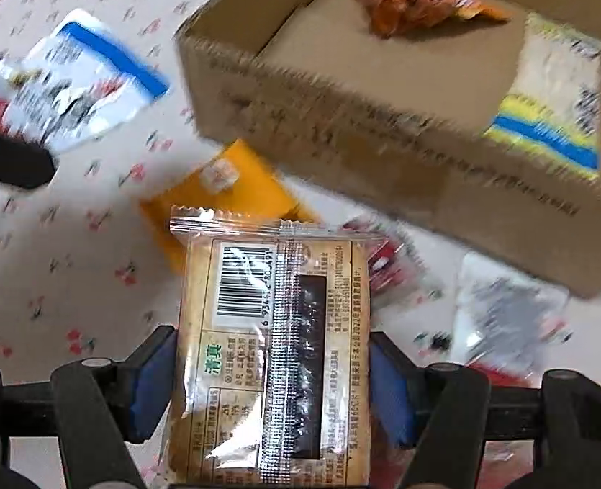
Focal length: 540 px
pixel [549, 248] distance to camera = 0.246m
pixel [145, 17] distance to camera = 0.387m
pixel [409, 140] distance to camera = 0.236m
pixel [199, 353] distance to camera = 0.134m
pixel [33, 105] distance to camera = 0.161m
